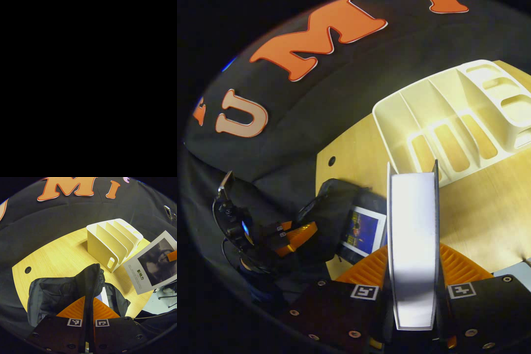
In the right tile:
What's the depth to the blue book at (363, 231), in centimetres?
About 44.2 centimetres from the camera.

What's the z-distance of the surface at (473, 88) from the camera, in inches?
Close to 8.6 inches.

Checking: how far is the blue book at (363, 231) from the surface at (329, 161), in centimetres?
About 46.8 centimetres apart.

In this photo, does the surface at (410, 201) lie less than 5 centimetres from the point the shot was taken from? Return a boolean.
False

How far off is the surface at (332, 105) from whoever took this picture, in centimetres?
Close to 58.5 centimetres.

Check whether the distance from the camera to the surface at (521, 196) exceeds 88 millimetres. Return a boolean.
True

